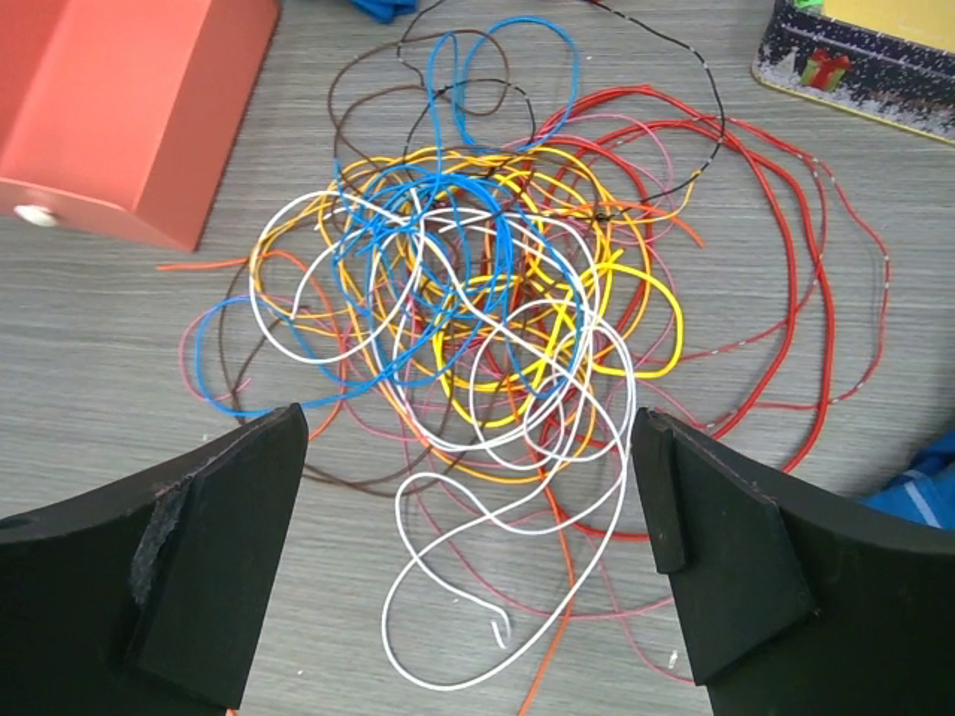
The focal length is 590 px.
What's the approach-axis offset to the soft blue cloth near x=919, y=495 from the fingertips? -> about 33 millimeters
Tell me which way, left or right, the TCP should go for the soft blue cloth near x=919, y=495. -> right
